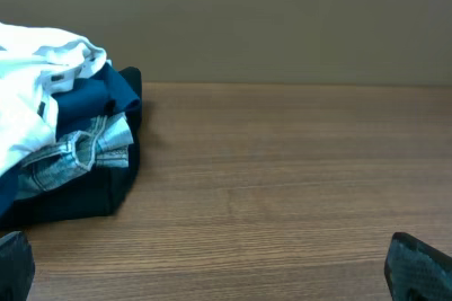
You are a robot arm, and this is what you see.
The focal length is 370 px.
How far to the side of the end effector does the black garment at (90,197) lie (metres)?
left: 0.110 m

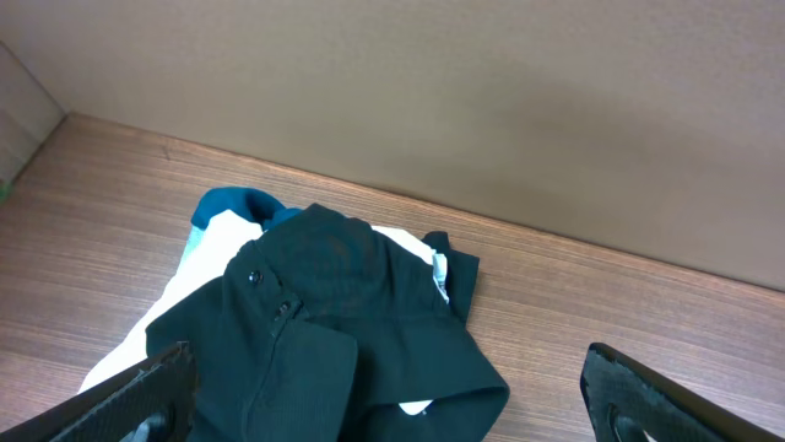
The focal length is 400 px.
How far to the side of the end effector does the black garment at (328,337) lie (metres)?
left: 0.040 m

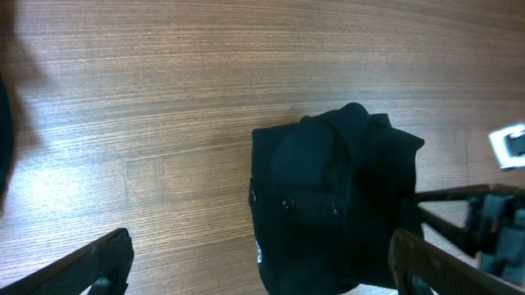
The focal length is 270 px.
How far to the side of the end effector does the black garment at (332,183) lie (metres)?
right: 0.068 m

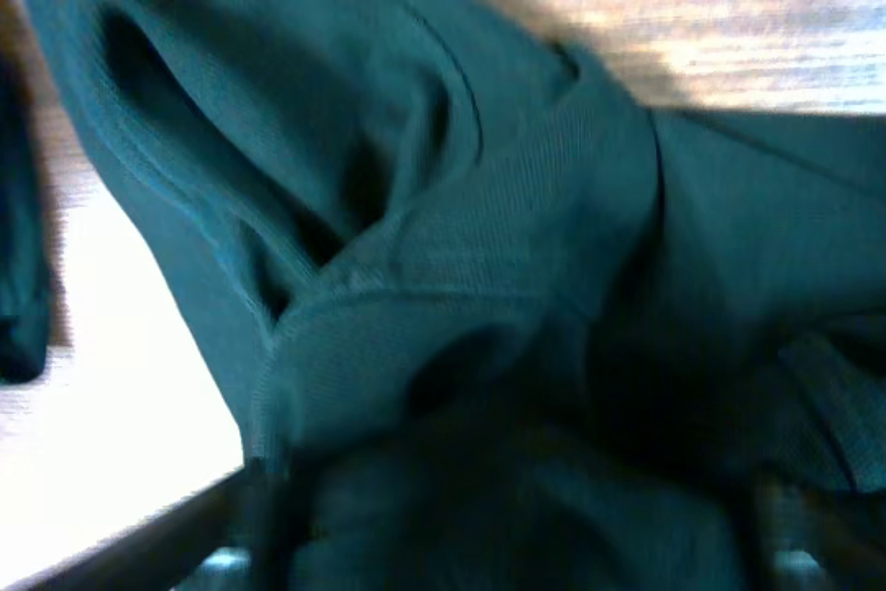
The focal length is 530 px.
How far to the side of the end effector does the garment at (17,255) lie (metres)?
left: 0.148 m

